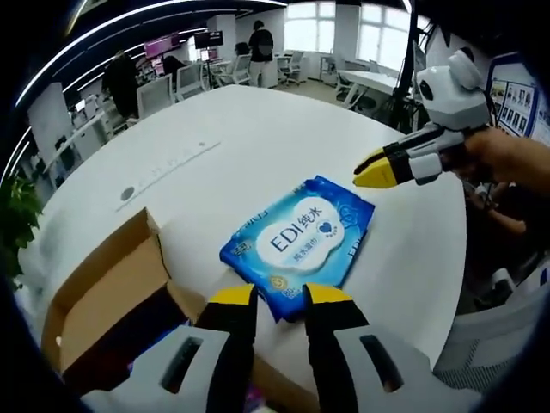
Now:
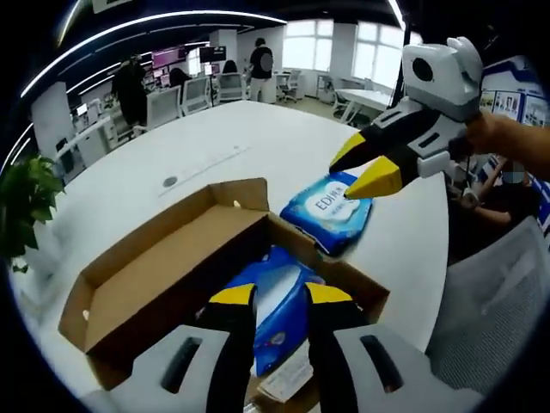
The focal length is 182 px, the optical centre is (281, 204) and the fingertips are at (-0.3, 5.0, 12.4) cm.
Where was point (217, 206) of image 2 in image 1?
[148, 240]
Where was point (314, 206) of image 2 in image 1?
[267, 246]
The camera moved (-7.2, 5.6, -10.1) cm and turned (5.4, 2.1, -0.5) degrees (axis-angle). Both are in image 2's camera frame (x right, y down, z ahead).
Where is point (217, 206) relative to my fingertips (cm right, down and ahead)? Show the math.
In image 1: (148, 240)
Lens distortion: too large to triangulate
Estimated depth ≈ 30.0 cm
Right of the camera ≈ -11.0 cm
Down from the camera ≈ 0.3 cm
Offset = (right, down, depth) - fingertips = (-11.0, 0.3, 30.0) - (-0.3, 5.0, 12.4) = (-10.7, -4.7, 17.6) cm
Between the fingers? no
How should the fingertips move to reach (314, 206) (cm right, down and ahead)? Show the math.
In image 1: (267, 246)
Lens distortion: small
Corrected for the turn = (267, 246) rotated by (-5.4, -2.1, 0.5) degrees = (259, 265)
Disparity in y = 265 - 206 = 59 px
Pixels from centre = 265 - 204 = 61 px
Depth = (focal length × move down - pixels from centre × move ahead) / disparity = (182 × 5.6 - 61 × (-10.1)) / 59 = (1019.2 - (-616.1)) / 59 = 1635.3 / 59 = 27.7 cm
Right of the camera = (x - centre x) × depth / focal length = (314 - 281) × 27.7 / 182 = 5.0 cm
Down from the camera = (y - centre y) × depth / focal length = (206 - 204) × 27.7 / 182 = 0.3 cm
Offset = (right, down, depth) - fingertips = (5.0, 0.3, 27.7) - (-0.3, 5.0, 12.4) = (5.3, -4.7, 15.3) cm
Between the fingers? no
